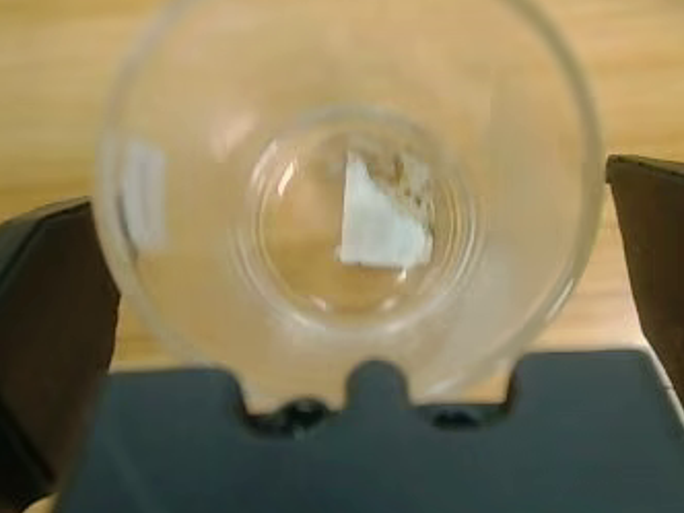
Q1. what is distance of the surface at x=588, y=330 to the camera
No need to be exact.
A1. 0.16 meters

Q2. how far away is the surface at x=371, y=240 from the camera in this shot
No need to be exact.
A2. 0.16 meters

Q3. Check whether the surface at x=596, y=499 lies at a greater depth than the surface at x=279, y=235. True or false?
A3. false

